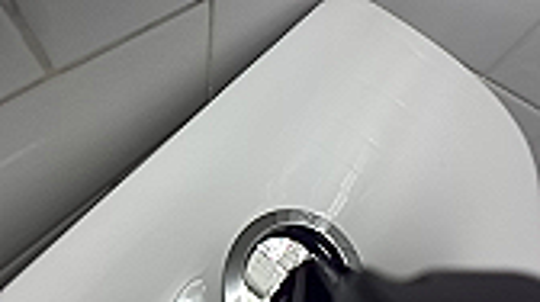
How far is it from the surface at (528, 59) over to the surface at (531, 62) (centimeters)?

0.6 cm

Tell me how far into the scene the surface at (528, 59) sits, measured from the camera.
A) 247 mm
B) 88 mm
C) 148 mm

A

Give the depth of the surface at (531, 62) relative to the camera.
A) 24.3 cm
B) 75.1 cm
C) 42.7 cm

A

